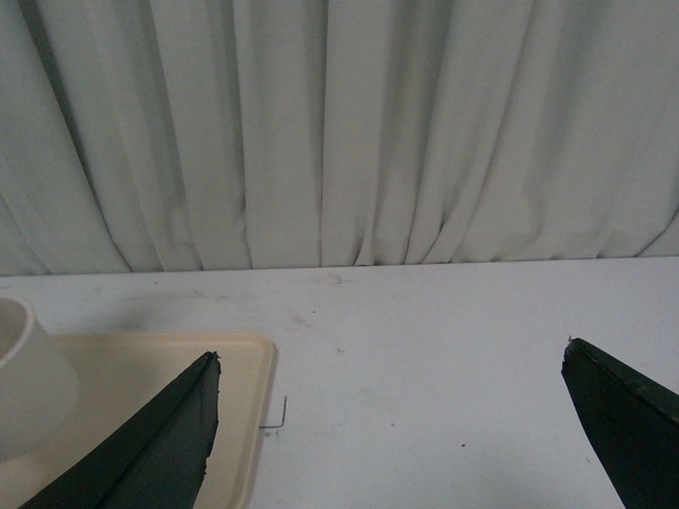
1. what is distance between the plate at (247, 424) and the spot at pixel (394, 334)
approx. 19.8 cm
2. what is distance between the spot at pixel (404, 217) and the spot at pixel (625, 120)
approx. 28.9 cm
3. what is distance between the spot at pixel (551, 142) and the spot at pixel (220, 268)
approx. 47.9 cm
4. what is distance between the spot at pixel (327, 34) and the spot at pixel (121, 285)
approx. 43.0 cm
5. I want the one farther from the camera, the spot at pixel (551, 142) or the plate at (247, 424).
the spot at pixel (551, 142)
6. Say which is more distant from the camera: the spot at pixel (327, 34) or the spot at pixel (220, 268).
the spot at pixel (220, 268)
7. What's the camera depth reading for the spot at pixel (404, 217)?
approx. 57.8 cm
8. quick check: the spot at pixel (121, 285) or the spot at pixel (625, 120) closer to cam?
the spot at pixel (625, 120)
